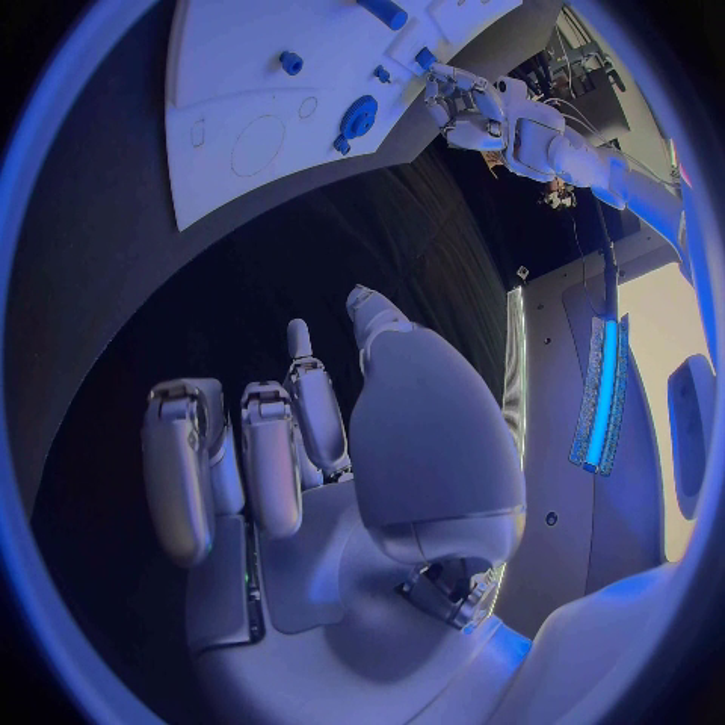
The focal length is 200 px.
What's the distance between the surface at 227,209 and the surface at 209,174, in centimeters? 6.1 centimeters
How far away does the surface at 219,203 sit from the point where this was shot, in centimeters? 17.3 centimeters
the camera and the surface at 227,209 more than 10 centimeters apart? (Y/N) Y
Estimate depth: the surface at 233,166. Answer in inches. 5.9 inches
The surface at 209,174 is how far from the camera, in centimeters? 13.0 centimeters
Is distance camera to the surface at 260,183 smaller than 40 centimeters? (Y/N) Y
